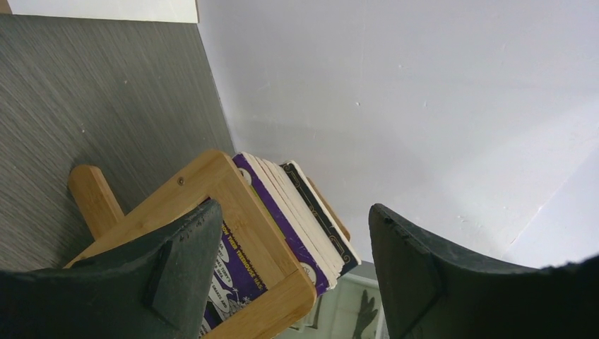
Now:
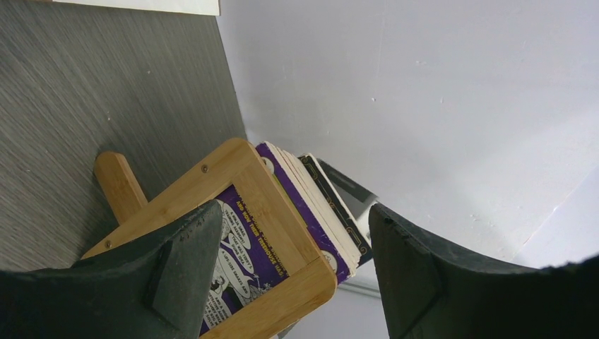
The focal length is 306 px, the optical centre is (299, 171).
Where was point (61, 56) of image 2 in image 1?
[28, 68]
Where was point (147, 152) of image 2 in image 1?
[126, 163]
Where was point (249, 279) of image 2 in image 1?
[228, 293]
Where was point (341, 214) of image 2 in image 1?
[324, 222]
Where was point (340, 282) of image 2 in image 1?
[319, 294]
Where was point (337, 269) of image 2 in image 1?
[317, 281]
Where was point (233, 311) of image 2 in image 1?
[212, 326]
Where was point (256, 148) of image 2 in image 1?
[233, 159]
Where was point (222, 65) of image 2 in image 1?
[204, 72]
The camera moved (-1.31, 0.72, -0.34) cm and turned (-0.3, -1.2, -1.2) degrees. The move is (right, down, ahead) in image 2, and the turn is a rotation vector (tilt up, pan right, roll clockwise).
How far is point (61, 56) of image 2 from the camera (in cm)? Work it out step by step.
Same point in image 1: (28, 68)
Lens distortion: small
Corrected for the turn = (28, 68) rotated by (0.3, 1.2, 1.2) degrees = (41, 63)
Disparity in x = 41 − 61 = -20 px
Pixels from centre = 41 − 299 = -258 px
Depth = (focal length × move right − pixels from centre × move ahead) / disparity = (306 × (-1.31) − (-258) × (-0.34)) / (-20) = (-400.86 − 87.72) / (-20) = -488.58 / (-20) = 24.4 cm
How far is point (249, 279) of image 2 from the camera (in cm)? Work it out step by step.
Same point in image 1: (228, 293)
Lens distortion: small
Corrected for the turn = (228, 293) rotated by (0.3, 1.2, 1.2) degrees = (232, 289)
Disparity in x = 232 − 249 = -17 px
Pixels from centre = 232 − 299 = -67 px
Depth = (focal length × move right − pixels from centre × move ahead) / disparity = (306 × (-1.31) − (-67) × (-0.34)) / (-17) = (-400.86 − 22.78) / (-17) = -423.64 / (-17) = 24.9 cm
